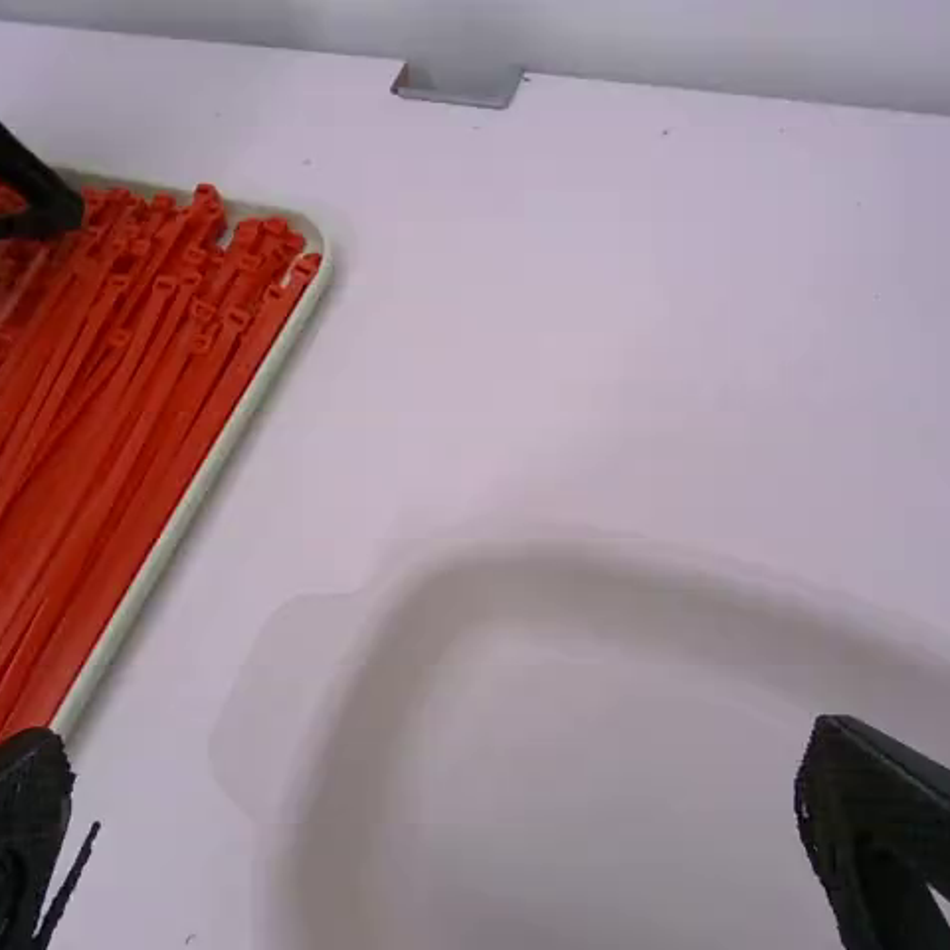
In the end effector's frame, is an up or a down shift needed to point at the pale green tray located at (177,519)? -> Down.
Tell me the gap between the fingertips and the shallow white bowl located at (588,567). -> 13.5 cm.
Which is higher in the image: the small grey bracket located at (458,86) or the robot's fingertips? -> The small grey bracket located at (458,86).
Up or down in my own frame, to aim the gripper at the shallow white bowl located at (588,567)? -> Down.
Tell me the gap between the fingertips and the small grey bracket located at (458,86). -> 39.2 cm.
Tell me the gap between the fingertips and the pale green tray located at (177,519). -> 20.1 cm.
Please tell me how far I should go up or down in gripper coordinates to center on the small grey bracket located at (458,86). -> 8.4 cm up.
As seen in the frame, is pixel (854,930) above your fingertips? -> No.
